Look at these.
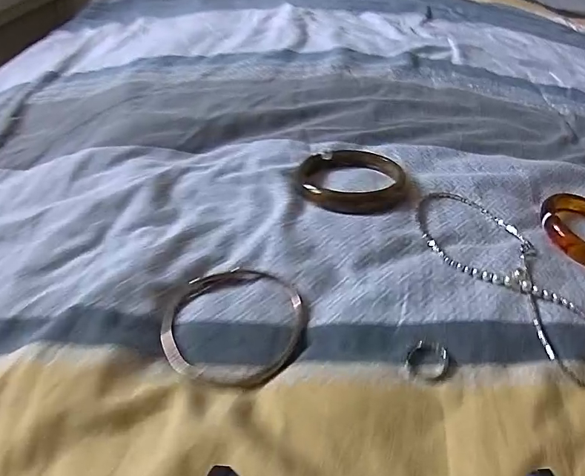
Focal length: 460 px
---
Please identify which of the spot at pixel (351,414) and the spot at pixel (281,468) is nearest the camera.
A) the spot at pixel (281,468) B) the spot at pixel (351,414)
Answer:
A
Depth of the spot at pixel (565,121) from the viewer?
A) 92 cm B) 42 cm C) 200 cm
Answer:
B
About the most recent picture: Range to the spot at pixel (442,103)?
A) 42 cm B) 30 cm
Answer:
A
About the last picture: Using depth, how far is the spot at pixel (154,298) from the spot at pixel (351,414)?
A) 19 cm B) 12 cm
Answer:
B
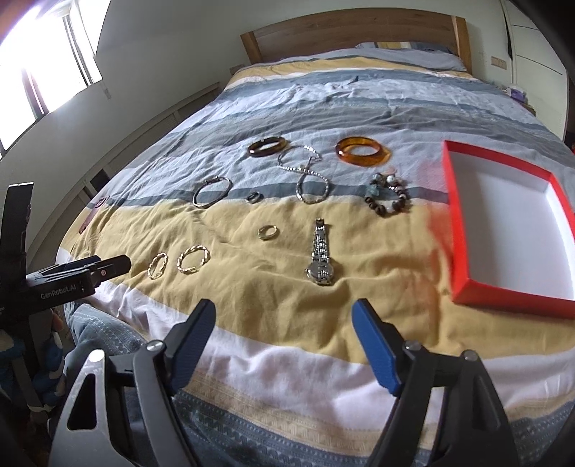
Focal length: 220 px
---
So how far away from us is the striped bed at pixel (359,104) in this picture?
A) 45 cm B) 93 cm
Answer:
A
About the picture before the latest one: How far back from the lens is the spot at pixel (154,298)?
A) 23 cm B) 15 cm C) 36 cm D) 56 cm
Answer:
A
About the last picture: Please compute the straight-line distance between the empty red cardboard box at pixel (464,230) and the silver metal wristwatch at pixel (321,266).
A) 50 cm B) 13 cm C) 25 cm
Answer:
B
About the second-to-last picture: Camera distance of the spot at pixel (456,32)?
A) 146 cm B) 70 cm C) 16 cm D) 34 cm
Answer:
B
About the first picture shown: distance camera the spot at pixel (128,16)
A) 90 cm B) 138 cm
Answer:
A
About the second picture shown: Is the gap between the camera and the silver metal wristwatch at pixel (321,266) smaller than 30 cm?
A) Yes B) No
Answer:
A
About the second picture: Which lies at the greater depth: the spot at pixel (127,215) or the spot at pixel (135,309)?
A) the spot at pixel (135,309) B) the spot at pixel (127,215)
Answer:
B
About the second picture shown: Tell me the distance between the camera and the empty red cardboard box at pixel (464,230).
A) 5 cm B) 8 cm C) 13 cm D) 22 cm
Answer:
C
